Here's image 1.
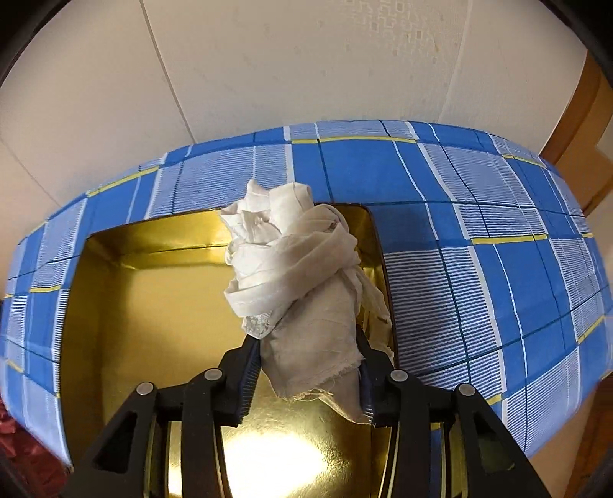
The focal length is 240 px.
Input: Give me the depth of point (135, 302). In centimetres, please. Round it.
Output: roughly 19 cm
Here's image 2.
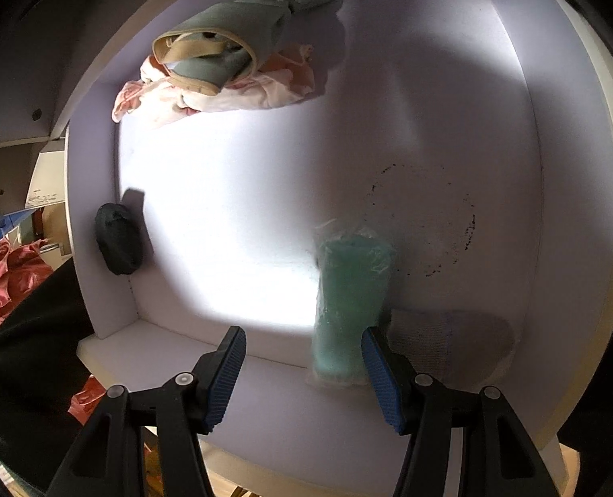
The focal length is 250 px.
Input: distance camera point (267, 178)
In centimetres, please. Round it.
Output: roughly 22 cm
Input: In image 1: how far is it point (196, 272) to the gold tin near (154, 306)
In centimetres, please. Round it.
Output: roughly 5 cm
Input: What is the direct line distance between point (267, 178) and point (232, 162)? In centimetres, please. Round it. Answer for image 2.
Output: roughly 4 cm
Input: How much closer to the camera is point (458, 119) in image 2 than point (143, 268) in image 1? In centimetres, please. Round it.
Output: 5 cm
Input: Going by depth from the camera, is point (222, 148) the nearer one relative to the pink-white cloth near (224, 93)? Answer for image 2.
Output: no
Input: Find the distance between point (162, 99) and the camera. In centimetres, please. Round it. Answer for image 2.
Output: roughly 18 cm
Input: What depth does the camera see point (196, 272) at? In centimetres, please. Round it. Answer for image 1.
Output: roughly 20 cm
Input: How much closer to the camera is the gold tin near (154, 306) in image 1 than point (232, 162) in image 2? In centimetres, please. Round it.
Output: 4 cm
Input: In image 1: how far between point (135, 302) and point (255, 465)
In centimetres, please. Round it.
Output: roughly 18 cm
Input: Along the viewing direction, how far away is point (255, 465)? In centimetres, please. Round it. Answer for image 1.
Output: roughly 14 cm
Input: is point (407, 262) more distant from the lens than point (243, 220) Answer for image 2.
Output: no
